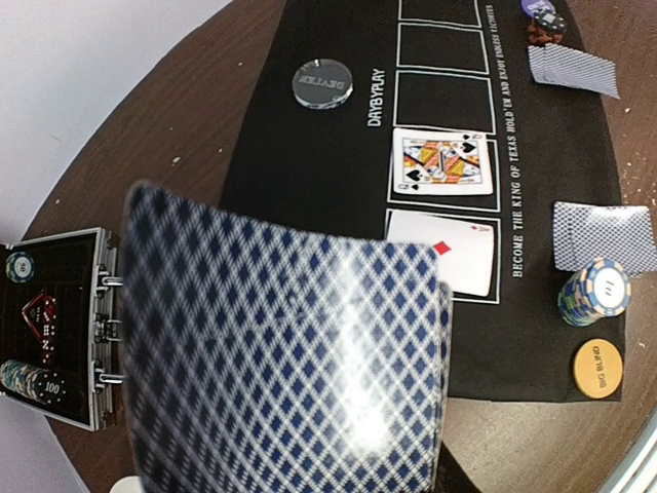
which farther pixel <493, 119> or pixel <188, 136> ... pixel <188, 136>
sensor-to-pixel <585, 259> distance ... 23.5 centimeters
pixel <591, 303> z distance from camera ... 18.9 centimeters
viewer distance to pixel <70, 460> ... 27.6 centimeters
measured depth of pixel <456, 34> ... 31.4 centimeters
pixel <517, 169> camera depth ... 27.0 centimeters
